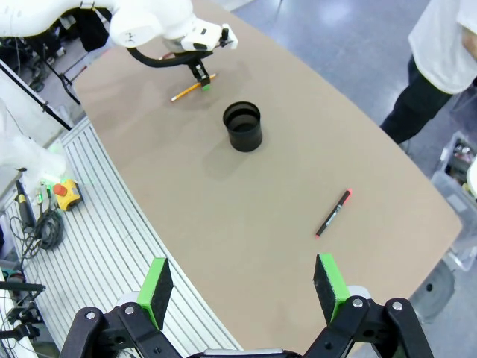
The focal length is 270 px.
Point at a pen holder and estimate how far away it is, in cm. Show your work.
Pixel: (241, 115)
Edge pixels: (240, 101), (244, 151)
Apparent size = √((244 - 240)² + (151 - 101)²) = 50 px
Actual size ≈ 11.8 cm
Depth = focal length × actual size / apparent size = 270 × 11.8 / 50 = 63.7 cm
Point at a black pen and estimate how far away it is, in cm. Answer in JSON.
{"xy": [346, 195], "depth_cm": 58.3}
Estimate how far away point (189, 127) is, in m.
0.696
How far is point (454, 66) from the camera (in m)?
0.625
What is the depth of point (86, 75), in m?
0.825
